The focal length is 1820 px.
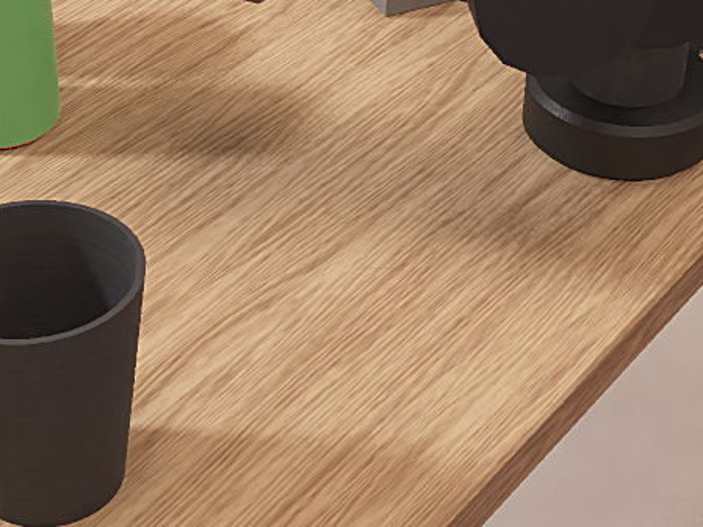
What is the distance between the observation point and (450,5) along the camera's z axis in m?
1.099

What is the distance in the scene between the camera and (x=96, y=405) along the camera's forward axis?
0.717 meters

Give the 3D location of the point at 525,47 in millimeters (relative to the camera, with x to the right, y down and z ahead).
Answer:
(75, -94, 784)

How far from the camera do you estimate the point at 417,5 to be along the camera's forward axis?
1.089 metres

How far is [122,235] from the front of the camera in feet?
2.406

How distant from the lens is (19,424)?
2.326ft

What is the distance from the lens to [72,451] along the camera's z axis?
0.727 m

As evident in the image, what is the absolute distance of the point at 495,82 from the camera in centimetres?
103.2

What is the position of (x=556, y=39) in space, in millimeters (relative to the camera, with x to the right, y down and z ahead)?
(89, -97, 784)

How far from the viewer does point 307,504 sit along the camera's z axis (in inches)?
30.27

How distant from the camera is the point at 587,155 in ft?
3.116
